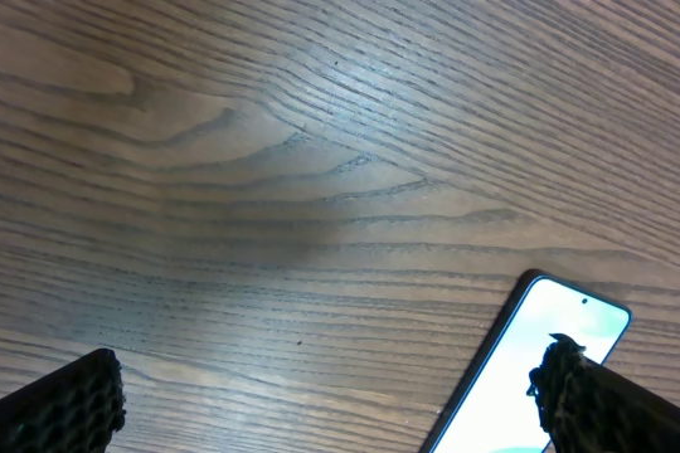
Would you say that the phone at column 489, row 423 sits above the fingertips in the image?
no
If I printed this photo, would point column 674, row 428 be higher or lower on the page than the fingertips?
lower
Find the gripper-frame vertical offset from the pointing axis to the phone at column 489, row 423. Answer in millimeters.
down by 138 mm
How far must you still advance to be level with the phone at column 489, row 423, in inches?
~3.7 in
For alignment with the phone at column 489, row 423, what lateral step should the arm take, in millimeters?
right by 101 mm
